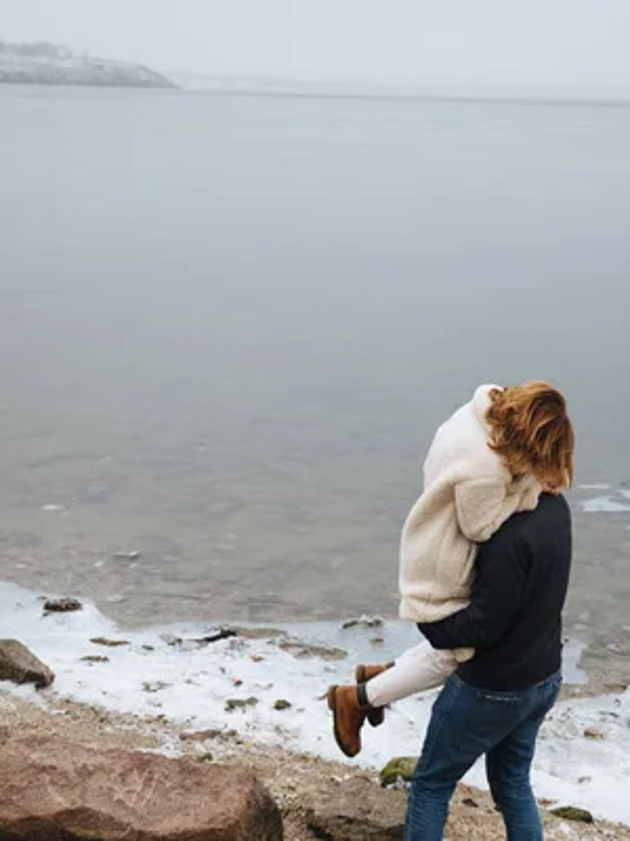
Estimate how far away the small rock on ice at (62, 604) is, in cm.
625.0
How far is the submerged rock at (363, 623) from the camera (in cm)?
632.0
